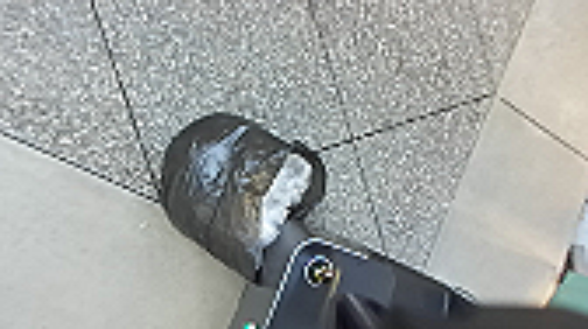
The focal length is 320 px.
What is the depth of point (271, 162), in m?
0.65
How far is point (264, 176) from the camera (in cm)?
64.4
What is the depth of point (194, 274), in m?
0.81
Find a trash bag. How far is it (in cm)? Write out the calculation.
Position in the image: (243, 180)
Edge pixels: (193, 236), (271, 138)
Size in pixels = √((271 − 193)² + (236 − 138)²) = 125 px
Actual size ≈ 27.1 cm
Depth = focal length × actual size / size in pixels = 320 × 27.1 / 125 = 69.4 cm
